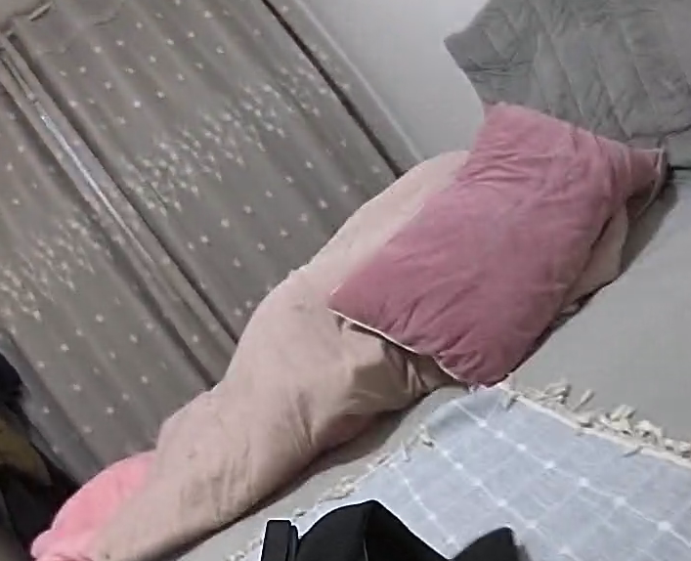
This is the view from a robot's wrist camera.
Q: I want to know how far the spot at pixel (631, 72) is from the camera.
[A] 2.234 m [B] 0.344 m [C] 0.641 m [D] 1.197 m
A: D
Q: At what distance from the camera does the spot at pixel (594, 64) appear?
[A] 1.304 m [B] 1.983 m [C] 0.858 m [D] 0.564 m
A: A
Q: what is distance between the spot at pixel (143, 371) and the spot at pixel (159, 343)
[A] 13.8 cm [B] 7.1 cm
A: A
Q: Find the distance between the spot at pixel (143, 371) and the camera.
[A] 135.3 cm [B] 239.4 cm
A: B
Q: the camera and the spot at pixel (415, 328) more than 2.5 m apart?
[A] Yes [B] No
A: B
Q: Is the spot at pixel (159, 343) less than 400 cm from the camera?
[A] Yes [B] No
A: A
